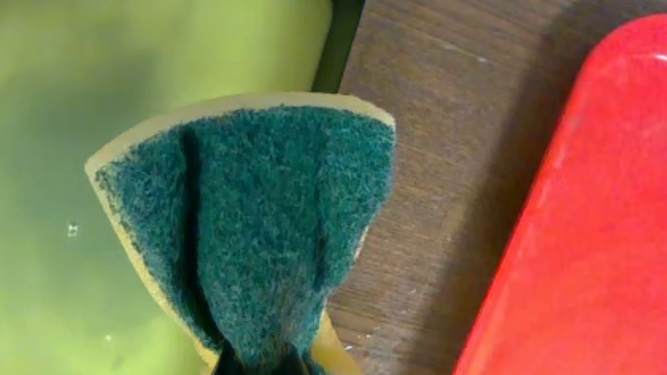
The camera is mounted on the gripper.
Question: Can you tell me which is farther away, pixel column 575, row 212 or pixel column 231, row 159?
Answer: Pixel column 575, row 212 is farther.

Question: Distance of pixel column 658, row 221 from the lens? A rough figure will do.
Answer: Its depth is about 0.27 m.

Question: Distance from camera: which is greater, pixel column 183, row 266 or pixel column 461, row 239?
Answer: Pixel column 461, row 239 is farther.

